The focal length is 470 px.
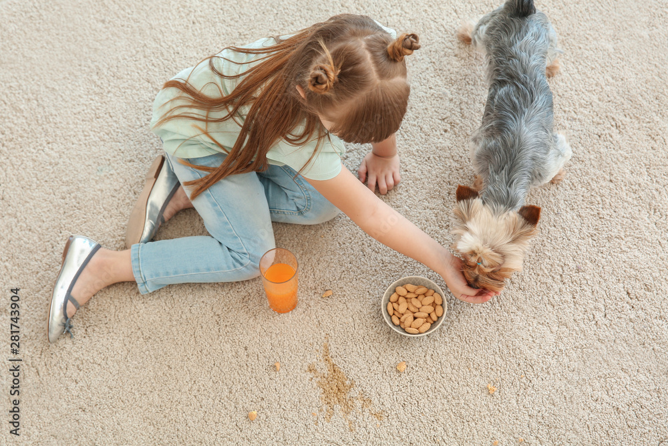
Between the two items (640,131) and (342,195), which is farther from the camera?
(640,131)

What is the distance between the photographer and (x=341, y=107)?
0.82 m

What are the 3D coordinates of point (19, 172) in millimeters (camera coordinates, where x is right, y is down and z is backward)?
(-966, -156, -1435)

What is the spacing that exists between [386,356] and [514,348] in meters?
0.34

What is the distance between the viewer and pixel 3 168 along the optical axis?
56.6 inches

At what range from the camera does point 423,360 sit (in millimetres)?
1226

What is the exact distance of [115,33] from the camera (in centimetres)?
162

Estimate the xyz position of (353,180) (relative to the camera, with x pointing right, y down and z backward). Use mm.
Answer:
(44, -96, -1044)

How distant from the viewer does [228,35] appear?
5.32 feet

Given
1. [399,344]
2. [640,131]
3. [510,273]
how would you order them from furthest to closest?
[640,131] → [399,344] → [510,273]

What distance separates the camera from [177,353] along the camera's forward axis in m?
1.25

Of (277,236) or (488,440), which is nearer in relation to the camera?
(488,440)

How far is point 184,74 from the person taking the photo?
115cm

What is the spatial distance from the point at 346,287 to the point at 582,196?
757mm

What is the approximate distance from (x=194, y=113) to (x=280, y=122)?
27 centimetres

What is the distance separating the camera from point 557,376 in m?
1.21

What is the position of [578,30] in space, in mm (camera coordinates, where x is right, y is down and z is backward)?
(834, -657, -1595)

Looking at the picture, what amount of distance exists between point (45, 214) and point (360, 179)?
94 centimetres

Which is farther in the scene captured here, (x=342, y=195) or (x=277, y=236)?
(x=277, y=236)

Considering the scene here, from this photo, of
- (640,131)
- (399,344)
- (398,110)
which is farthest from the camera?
(640,131)

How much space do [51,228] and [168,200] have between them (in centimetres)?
36

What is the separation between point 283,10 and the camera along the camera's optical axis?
1.65 meters

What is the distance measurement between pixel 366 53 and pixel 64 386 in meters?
1.12
